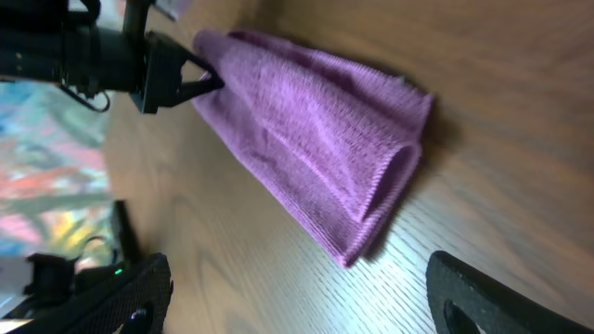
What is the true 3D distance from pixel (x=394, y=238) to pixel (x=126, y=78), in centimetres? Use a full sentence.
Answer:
The vector from pixel (x=394, y=238) to pixel (x=126, y=78) has a length of 25.7 cm.
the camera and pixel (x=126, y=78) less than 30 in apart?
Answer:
yes
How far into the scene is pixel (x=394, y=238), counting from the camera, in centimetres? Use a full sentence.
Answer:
From where the picture was taken, pixel (x=394, y=238) is about 18.3 cm away.
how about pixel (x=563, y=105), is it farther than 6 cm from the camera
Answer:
yes
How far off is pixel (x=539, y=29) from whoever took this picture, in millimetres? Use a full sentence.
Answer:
Pixel (x=539, y=29) appears at a camera distance of 138 mm.
